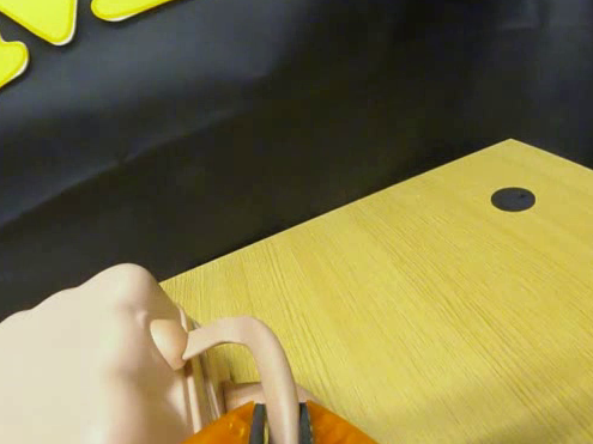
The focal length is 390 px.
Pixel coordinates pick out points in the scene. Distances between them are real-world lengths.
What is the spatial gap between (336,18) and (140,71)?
218mm

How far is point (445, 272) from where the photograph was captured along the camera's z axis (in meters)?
0.338

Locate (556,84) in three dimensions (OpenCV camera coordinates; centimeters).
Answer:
(41.1, -25.7, 46.3)

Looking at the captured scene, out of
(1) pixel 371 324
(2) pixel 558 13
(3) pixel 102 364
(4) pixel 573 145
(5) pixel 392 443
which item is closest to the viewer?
(3) pixel 102 364

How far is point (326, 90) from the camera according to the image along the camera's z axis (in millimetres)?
402

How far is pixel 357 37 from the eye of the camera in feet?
1.244

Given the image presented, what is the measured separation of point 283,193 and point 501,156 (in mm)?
320

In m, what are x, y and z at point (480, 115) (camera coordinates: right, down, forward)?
(0.254, -0.171, 0.464)

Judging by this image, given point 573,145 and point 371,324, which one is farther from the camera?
point 573,145

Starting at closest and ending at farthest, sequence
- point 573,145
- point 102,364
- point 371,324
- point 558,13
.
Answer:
point 102,364 < point 371,324 < point 558,13 < point 573,145

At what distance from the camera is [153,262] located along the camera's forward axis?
1.476 ft

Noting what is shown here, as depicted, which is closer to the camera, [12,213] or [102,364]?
[102,364]

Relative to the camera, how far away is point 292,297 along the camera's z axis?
1.241ft

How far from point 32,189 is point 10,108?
113 millimetres

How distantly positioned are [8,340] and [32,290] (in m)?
0.320

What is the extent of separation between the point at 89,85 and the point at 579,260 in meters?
0.526

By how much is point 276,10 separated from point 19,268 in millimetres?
470

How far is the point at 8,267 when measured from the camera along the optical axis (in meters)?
0.390

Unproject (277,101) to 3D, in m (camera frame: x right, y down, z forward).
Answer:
(-0.020, -0.150, 0.394)

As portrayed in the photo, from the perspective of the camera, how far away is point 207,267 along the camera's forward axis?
0.471m

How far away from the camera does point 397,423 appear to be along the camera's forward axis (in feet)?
0.726

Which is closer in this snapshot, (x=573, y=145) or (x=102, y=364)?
(x=102, y=364)

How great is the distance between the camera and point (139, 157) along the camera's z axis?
383 millimetres
